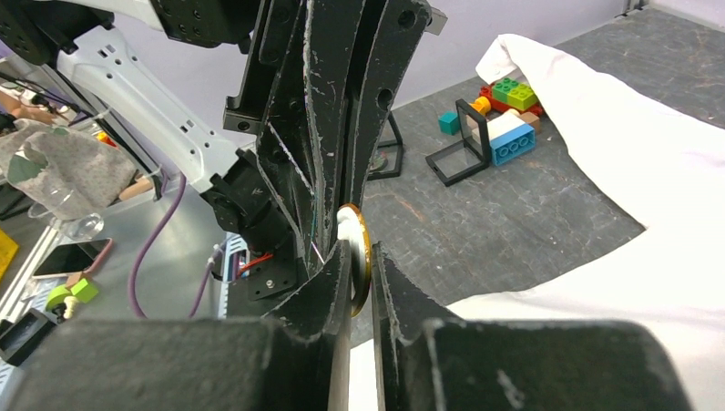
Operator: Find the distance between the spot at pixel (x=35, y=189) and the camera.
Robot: 29 inches
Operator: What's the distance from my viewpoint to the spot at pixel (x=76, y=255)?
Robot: 28 inches
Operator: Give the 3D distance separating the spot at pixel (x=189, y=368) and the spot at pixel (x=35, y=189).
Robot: 36 inches
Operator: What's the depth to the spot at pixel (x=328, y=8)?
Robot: 6 inches
